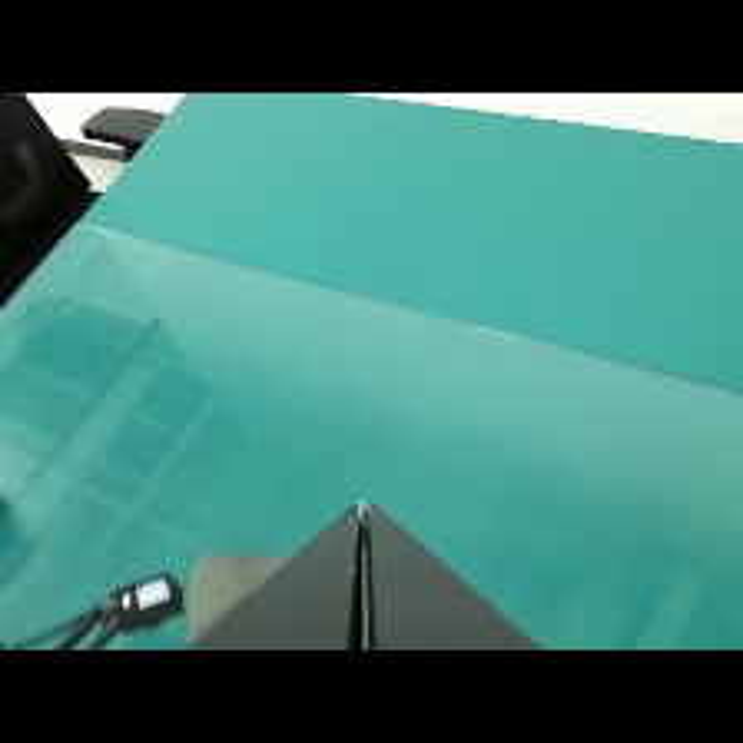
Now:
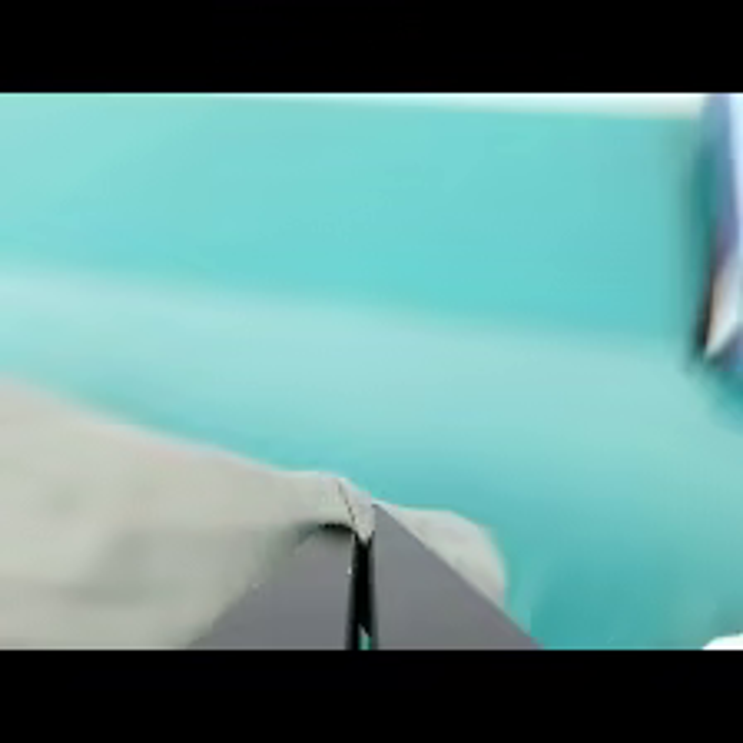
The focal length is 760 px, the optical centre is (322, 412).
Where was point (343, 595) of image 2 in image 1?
on the gripper
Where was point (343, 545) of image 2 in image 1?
on the gripper
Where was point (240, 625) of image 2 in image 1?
on the gripper
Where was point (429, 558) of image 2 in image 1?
on the gripper
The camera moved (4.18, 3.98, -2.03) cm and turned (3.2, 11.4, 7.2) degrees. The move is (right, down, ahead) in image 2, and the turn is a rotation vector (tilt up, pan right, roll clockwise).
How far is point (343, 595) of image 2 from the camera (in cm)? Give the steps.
Same point in image 1: it moves with the camera, so can't triangulate
Depth ~ 12.1 cm
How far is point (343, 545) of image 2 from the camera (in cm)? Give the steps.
Same point in image 1: it moves with the camera, so can't triangulate
Depth ~ 14.2 cm
